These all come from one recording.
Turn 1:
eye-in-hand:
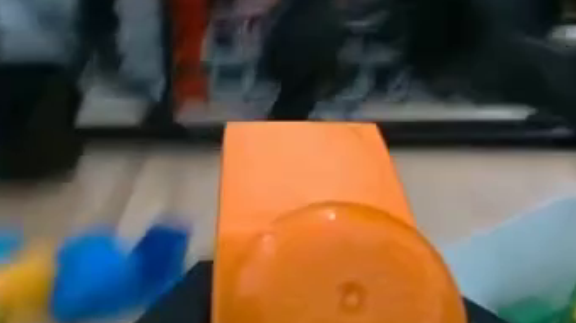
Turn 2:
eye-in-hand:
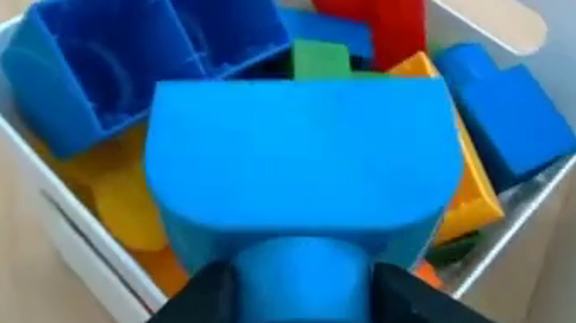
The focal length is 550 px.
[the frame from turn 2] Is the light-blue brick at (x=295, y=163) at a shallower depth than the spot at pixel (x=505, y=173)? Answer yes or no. yes
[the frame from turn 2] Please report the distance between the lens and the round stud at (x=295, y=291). 9.6 cm or so.
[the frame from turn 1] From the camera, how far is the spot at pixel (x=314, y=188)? 9.3 cm from the camera.
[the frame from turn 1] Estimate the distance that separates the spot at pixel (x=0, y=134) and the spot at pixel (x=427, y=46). About 42.1 cm.
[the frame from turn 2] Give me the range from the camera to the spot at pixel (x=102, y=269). Estimated at 15.1 cm.
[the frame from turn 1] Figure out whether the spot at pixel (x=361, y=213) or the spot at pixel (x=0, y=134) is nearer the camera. The spot at pixel (x=361, y=213), by the look of it.
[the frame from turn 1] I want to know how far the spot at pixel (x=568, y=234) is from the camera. 37.4 cm from the camera.
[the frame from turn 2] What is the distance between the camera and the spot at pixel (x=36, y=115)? About 13.8 cm from the camera.
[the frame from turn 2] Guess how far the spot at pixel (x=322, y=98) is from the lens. That's 12.0 cm.
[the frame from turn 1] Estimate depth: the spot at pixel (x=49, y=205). About 48.9 cm from the camera.
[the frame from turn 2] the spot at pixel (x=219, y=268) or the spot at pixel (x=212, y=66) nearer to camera The spot at pixel (x=219, y=268).
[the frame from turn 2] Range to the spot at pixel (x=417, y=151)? The camera is 11.3 cm from the spot at pixel (x=417, y=151).
